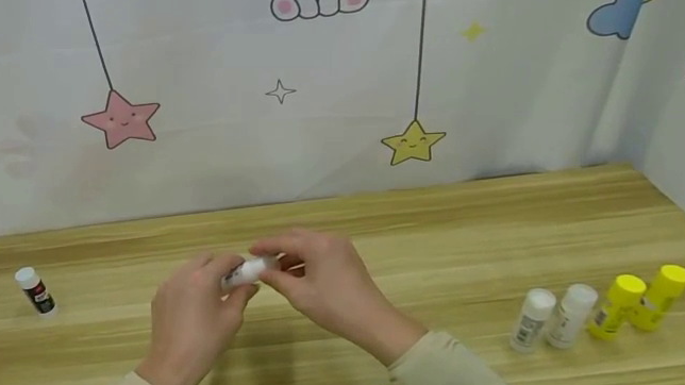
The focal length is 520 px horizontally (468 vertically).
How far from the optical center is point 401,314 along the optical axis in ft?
1.534

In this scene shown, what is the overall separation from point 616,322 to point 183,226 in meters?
0.556

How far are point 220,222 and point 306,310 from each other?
35.8 centimetres

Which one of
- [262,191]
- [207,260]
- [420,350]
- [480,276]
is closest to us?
[420,350]

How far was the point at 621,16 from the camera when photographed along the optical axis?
0.729m

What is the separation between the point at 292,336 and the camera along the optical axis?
0.624 m

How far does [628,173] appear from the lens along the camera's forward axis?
884 millimetres

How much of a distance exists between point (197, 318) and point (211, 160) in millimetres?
360

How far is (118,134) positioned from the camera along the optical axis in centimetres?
67.1

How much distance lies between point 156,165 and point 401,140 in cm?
35.8

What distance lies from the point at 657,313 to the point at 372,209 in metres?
0.346

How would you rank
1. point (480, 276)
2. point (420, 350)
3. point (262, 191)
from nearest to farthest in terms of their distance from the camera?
point (420, 350), point (480, 276), point (262, 191)

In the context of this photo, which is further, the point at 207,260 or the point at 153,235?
the point at 153,235

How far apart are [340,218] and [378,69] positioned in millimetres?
242

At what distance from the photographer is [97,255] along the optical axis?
2.410 ft

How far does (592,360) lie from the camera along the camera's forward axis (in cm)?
62.0

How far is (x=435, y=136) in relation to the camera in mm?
782

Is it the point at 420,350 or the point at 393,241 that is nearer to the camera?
the point at 420,350

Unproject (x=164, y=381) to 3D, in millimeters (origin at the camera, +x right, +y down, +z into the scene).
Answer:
(-148, 178, 424)

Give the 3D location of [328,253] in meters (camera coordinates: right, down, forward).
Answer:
(-0.013, 0.060, 0.473)

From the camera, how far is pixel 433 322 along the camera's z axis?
0.659 meters

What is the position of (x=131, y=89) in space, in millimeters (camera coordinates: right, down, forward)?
(-270, -149, 633)

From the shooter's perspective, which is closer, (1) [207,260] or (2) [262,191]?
(1) [207,260]
